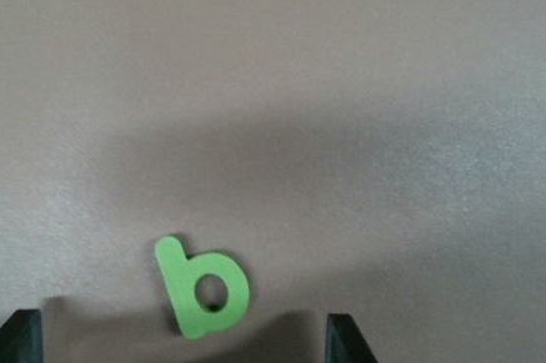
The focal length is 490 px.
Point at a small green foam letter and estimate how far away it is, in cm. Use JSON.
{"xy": [181, 270], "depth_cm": 15.2}
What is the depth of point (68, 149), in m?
0.162
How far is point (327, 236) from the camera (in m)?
0.161
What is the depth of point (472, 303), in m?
0.160
